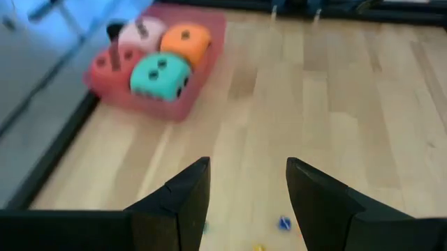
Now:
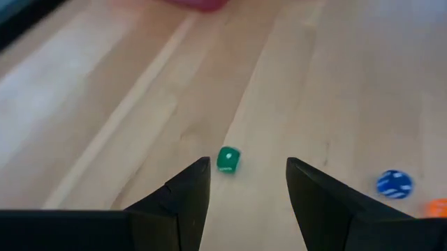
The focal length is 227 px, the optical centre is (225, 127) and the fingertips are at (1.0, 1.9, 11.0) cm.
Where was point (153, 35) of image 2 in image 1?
[146, 145]
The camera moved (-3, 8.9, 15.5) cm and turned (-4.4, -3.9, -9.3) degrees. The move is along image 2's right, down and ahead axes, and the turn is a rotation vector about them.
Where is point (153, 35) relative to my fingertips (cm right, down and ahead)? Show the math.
Match in image 1: (146, 145)
Lens distortion: small
Corrected for the turn = (146, 145) rotated by (4.4, 3.9, 9.3) degrees = (163, 116)
Shift in y = 116 − 35 = 81 px
Pixels from centre = 116 − 127 = -11 px
Depth = (focal length × move down − pixels from centre × move ahead) ÷ shift = (227 × 8.9 − (-11) × 15.5) ÷ 81 = (2020.3 − (-170.5)) ÷ 81 = 2190.8 ÷ 81 = 27.0 cm
Right of the camera = (x − centre x) × depth ÷ focal length = (153 − 225) × 27.0 ÷ 227 = -8.6 cm
Down from the camera = (y − centre y) × depth ÷ focal length = (35 − 127) × 27.0 ÷ 227 = -10.9 cm
From the fingertips = (right, down, depth) − fingertips = (-8.6, -10.9, 27.0) − (1.0, 1.9, 11.0) = (-9.6, -12.8, 16.0) cm
Between the fingers? no
